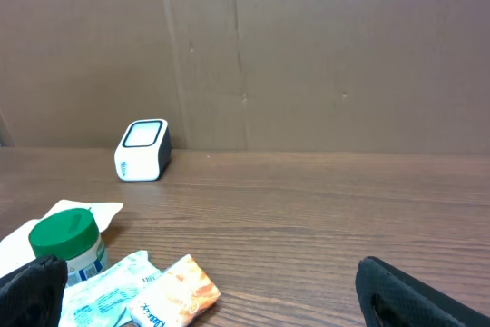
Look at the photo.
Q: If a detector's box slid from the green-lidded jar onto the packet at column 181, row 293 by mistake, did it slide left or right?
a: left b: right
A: b
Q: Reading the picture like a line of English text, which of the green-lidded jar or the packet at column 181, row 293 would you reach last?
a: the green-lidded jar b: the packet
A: b
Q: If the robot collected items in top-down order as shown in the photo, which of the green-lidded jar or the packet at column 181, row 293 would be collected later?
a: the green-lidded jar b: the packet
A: b
